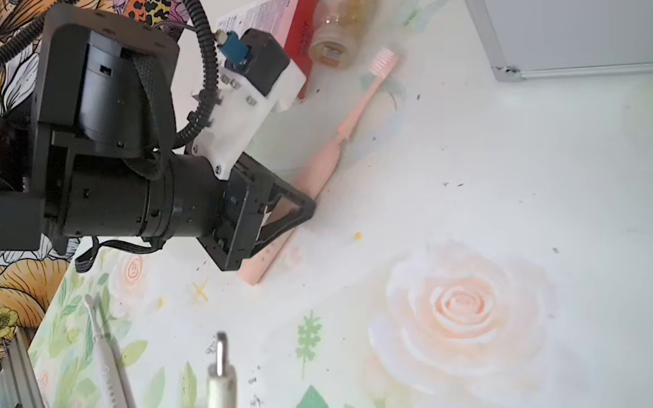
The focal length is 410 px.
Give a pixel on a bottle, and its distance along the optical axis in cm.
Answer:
[345, 3], 38.8 cm

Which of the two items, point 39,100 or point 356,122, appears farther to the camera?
point 356,122

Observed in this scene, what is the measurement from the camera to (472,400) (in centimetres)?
26.7

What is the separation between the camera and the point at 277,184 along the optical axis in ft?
1.059

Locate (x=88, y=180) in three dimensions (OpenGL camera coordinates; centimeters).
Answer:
(-13.8, 1.3, -21.2)

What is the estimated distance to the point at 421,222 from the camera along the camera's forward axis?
322 millimetres

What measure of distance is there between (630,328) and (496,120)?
13.7 cm

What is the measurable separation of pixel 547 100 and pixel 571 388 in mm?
162

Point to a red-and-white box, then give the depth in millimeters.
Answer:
(278,12), 426 millimeters

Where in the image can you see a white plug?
(220, 382)

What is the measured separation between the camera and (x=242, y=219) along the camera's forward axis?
0.282 meters

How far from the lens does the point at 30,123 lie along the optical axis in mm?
191

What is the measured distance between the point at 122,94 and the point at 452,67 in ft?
0.842

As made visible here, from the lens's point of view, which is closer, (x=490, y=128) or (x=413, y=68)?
(x=490, y=128)

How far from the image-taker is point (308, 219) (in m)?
0.371

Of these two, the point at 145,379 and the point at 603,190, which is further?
the point at 145,379

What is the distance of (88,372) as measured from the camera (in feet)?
1.526

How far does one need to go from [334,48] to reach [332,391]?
0.889 ft

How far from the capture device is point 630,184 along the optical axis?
27.2 centimetres

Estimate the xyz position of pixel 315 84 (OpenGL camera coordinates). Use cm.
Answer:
(-1.6, 11.2, -42.6)
